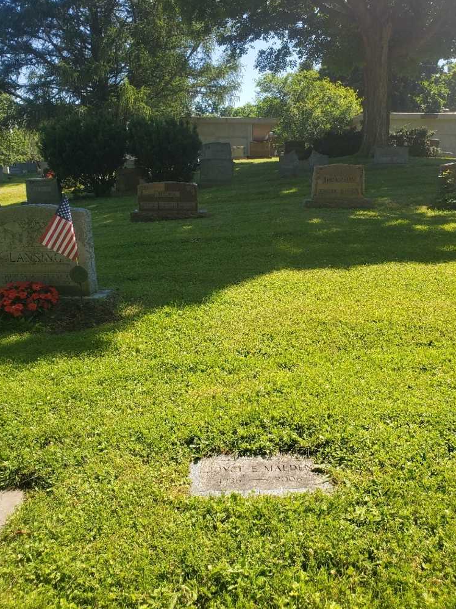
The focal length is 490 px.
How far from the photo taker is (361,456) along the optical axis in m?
2.83

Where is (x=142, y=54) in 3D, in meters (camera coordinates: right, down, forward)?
(-5.35, -15.72, 30.78)

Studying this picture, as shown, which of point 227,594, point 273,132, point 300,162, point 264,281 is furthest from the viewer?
point 273,132

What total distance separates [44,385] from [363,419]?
95.2 inches

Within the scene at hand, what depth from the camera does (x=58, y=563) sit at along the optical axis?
7.23ft

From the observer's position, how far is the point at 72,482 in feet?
8.95

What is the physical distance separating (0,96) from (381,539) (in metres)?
49.4

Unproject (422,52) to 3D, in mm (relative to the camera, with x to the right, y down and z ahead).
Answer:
(9570, -12390, 23911)

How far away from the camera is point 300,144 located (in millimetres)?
28504

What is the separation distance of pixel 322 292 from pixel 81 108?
28.9m

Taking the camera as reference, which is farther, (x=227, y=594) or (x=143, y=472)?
(x=143, y=472)

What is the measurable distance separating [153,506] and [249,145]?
36758 millimetres

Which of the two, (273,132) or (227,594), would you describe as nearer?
(227,594)

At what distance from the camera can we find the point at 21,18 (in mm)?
29966

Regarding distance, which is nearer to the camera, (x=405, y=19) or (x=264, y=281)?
(x=264, y=281)

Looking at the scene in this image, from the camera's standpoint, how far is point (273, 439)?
9.98 feet

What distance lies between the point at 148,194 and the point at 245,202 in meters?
3.37

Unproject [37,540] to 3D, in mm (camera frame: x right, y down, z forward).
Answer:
(-914, 1131, 2335)

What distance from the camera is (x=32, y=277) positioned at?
19.1 ft

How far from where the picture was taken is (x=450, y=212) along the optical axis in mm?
10921

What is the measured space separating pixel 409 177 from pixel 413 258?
11.0 metres

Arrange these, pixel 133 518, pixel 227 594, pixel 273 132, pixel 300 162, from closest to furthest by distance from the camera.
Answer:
pixel 227 594, pixel 133 518, pixel 300 162, pixel 273 132

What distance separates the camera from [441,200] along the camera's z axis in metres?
11.6
